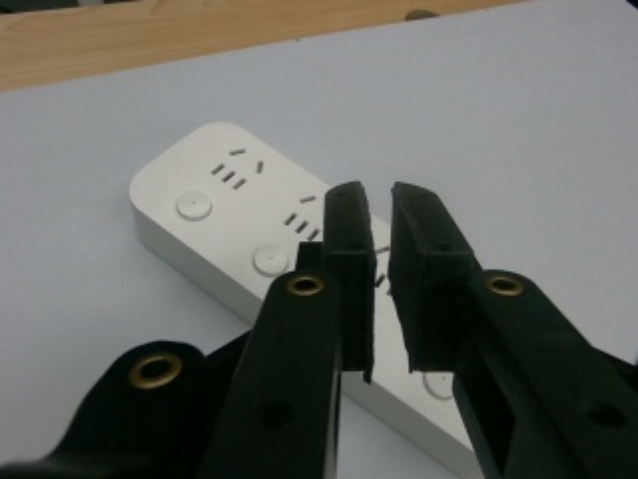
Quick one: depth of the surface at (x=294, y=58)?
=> ~310 mm
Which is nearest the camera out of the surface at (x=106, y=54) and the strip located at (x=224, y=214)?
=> The strip located at (x=224, y=214)
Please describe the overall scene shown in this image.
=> A white power strip with several sockets and round buttons lies diagonally on a pale, flat surface. The dark jaws of a gripper extend from the bottom of the view and partly cover it. A strip of light wood-coloured surface is visible along the top.
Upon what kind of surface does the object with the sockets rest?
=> It rests on a flat, pale surface.
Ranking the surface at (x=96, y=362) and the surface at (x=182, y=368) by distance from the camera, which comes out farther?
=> The surface at (x=96, y=362)
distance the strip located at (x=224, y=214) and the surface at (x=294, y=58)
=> ~168 mm
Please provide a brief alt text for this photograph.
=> Robot gripper above a white power strip
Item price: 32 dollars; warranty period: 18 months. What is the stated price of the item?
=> 32 dollars
